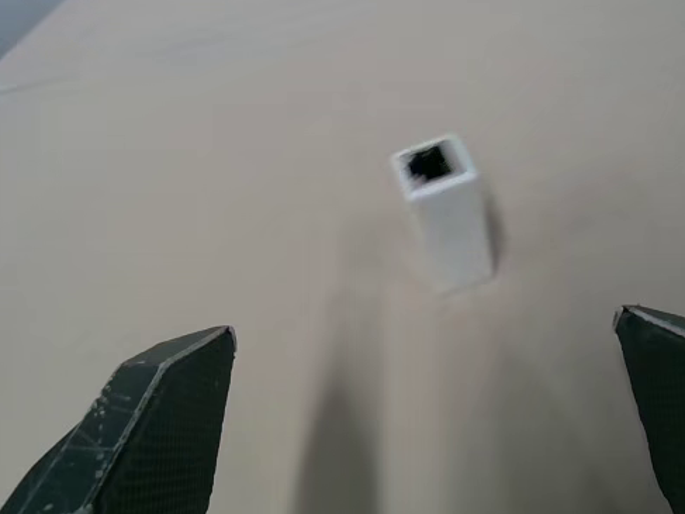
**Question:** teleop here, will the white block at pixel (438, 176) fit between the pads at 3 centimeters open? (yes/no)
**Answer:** yes

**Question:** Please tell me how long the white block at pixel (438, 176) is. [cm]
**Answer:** around 3.8 centimeters

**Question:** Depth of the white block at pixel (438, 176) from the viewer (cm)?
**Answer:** around 13.9 centimeters

